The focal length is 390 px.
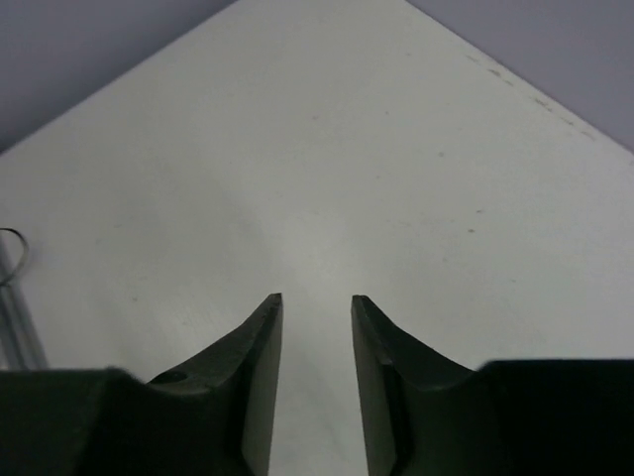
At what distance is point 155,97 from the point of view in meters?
0.606

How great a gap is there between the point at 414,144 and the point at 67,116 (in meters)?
0.548

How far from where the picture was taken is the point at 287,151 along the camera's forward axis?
1.723ft

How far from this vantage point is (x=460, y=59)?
539 mm

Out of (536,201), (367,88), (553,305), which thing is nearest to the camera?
(553,305)

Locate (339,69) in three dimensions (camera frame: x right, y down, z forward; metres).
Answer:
(0.025, -0.249, 0.567)

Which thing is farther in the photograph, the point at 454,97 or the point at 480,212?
the point at 454,97

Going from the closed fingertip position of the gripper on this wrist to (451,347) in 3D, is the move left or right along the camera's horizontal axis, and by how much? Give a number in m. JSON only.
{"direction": "right", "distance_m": 0.134}

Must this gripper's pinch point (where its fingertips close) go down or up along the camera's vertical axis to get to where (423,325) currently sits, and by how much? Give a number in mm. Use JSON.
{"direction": "down", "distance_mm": 66}

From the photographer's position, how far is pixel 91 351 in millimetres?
459

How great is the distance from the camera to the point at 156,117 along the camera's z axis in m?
0.589

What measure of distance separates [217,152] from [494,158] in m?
0.365

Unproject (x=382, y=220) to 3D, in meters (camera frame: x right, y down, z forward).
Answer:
(0.073, -0.024, 0.464)

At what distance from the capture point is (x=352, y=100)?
54.1cm

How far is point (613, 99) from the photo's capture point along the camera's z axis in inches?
16.87

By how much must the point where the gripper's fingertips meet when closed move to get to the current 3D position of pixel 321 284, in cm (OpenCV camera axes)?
(0.2, 2.6, 29.7)

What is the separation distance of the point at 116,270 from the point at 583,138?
60.2cm

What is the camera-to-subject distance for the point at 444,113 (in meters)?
0.509

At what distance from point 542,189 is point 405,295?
0.203 meters

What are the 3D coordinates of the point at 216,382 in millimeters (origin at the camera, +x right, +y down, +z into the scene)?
(-19, 25, 69)

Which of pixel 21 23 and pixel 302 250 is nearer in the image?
pixel 302 250

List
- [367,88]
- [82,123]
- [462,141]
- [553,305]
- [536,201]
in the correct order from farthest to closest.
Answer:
[82,123], [367,88], [462,141], [536,201], [553,305]

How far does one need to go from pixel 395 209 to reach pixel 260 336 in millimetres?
386

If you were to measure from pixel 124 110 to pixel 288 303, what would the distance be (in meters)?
0.421

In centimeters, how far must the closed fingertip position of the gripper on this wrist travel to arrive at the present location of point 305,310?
29.3

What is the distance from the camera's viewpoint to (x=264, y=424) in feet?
0.275

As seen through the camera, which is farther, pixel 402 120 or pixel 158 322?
pixel 402 120
